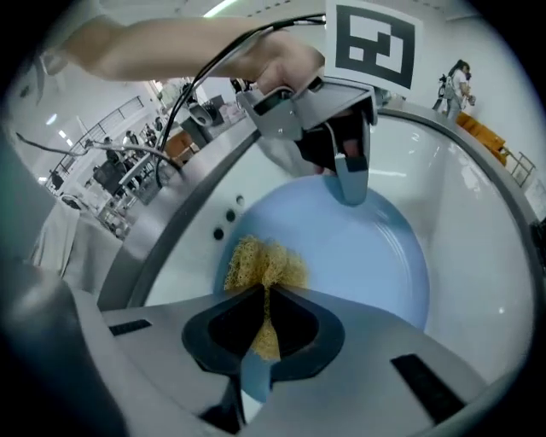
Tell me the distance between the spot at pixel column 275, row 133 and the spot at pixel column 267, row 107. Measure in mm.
Best guess: 28 millimetres.

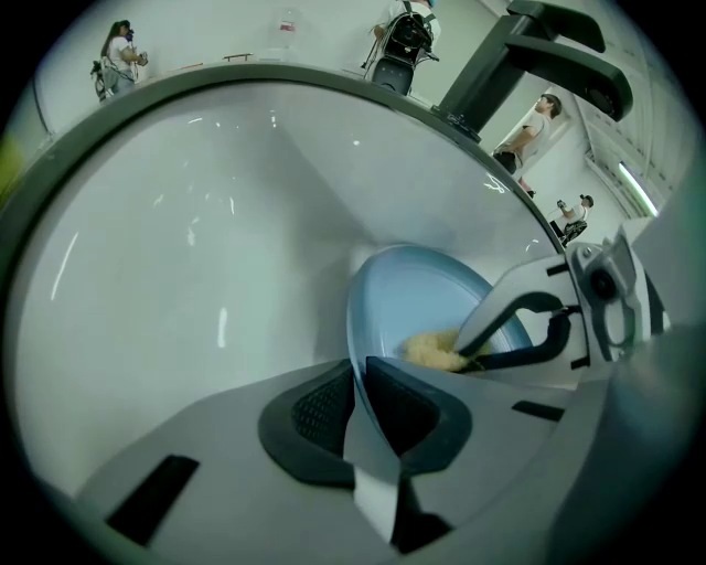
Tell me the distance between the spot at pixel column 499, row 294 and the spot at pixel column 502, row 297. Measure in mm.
Best guess: 4 millimetres.

